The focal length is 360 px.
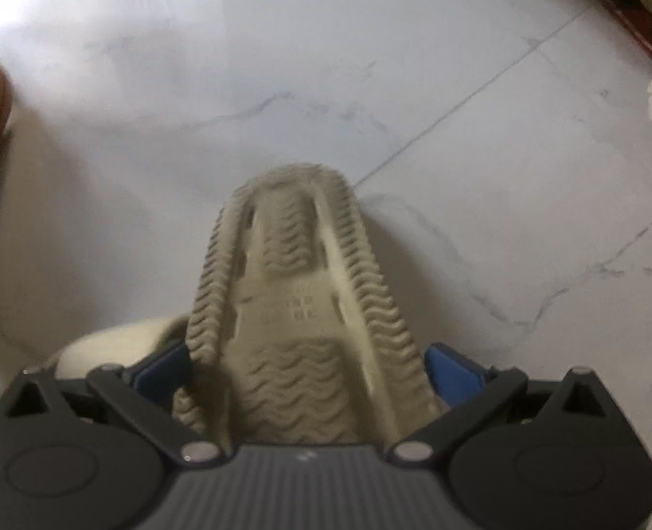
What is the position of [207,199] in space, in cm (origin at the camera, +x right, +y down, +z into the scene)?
(-8.6, -4.8, 25.7)

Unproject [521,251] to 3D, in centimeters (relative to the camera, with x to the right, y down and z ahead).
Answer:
(16.6, -1.1, 28.6)

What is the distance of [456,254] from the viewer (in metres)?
0.28

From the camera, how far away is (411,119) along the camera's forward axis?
31.5 cm

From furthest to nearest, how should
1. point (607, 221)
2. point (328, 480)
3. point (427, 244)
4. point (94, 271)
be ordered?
point (607, 221), point (427, 244), point (94, 271), point (328, 480)

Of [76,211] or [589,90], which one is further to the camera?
[589,90]

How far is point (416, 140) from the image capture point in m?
0.31

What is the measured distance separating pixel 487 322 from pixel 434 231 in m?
0.08

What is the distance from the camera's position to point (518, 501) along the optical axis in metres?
0.05

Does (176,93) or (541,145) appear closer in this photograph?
(176,93)

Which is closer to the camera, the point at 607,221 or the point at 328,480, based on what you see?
the point at 328,480

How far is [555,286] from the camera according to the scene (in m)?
0.28

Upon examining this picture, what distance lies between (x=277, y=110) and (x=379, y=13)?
21.8cm

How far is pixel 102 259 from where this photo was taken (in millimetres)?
229

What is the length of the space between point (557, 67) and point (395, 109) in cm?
33.0

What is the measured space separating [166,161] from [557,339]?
1.142ft

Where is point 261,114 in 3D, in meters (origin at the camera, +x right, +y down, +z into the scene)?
(-0.053, -0.126, 0.292)

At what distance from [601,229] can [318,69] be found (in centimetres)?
33.3

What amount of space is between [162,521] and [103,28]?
48.1cm

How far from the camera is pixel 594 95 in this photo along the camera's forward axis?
0.41 meters

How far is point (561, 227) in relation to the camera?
30.3 cm

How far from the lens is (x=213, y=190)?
26.1cm

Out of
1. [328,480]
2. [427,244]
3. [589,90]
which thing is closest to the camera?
[328,480]
